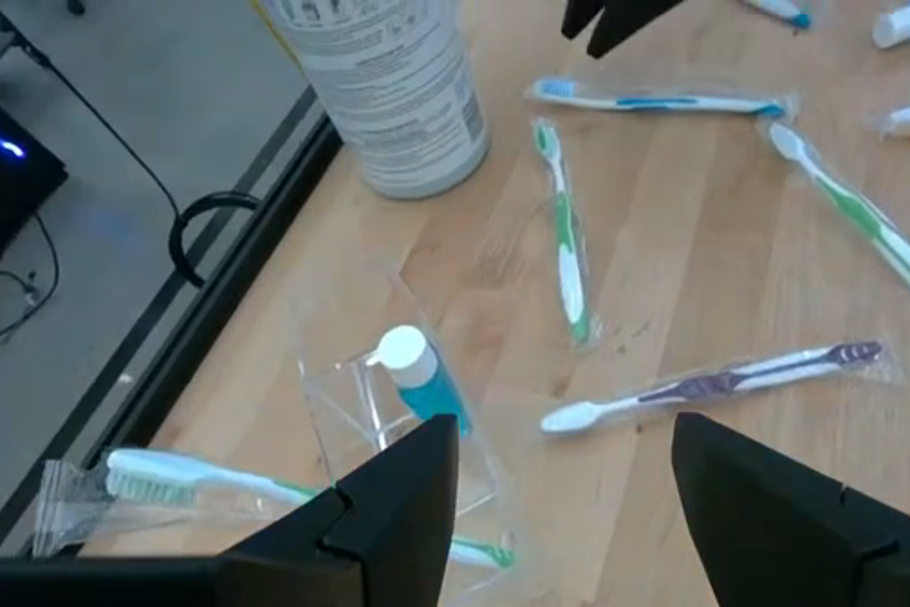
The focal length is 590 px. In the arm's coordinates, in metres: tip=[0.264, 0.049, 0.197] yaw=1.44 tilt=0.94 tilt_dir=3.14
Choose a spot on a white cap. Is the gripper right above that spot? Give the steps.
White cap: at (405, 353)
Where the gripper would land: (605, 603)
Offset right in the image: about -0.076 m
Offset up in the image: about 0.091 m
Image right, in the arm's axes = (cos(yaw), sin(yaw)) = (cos(1.44), sin(1.44)) = (0.130, 0.991)
Image up, in the arm's axes = (-sin(yaw), cos(yaw)) = (-0.991, 0.130)
Move = offset right * image right + offset up * image up = -0.076 * (0.130, 0.991) + 0.091 * (-0.991, 0.130) = (-0.100, -0.063) m
New position = tip + move = (0.264, 0.049) + (-0.100, -0.063) = (0.164, -0.014) m
Length of the move = sqrt((-0.100)^2 + (-0.063)^2) = 0.118 m
Lined up (within 0.02 m)? 0.118 >= 0.02, so no
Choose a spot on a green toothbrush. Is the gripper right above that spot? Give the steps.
Green toothbrush: at (907, 261)
Where the gripper would land: (605, 603)
Offset right in the image: about 0.183 m
Offset up in the image: about 0.165 m
Image right, in the arm's axes = (cos(yaw), sin(yaw)) = (cos(1.44), sin(1.44)) = (0.130, 0.991)
Image up, in the arm's axes = (-sin(yaw), cos(yaw)) = (-0.991, 0.130)
Move = offset right * image right + offset up * image up = 0.183 * (0.130, 0.991) + 0.165 * (-0.991, 0.130) = (-0.140, 0.203) m
New position = tip + move = (0.264, 0.049) + (-0.140, 0.203) = (0.124, 0.252) m
Length of the move = sqrt((-0.140)^2 + 0.203^2) = 0.247 m
Lined up (within 0.02 m)? 0.247 >= 0.02, so no
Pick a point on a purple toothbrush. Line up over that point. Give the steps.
Purple toothbrush: at (786, 369)
Where the gripper would land: (605, 603)
Offset right in the image: about 0.107 m
Offset up in the image: about 0.109 m
Image right, in the arm's axes = (cos(yaw), sin(yaw)) = (cos(1.44), sin(1.44)) = (0.130, 0.991)
Image up, in the arm's axes = (-sin(yaw), cos(yaw)) = (-0.991, 0.130)
Move = offset right * image right + offset up * image up = 0.107 * (0.130, 0.991) + 0.109 * (-0.991, 0.130) = (-0.094, 0.120) m
New position = tip + move = (0.264, 0.049) + (-0.094, 0.120) = (0.170, 0.169) m
Length of the move = sqrt((-0.094)^2 + 0.120^2) = 0.152 m
Lined up before moving (within 0.02 m)? 0.152 >= 0.02, so no
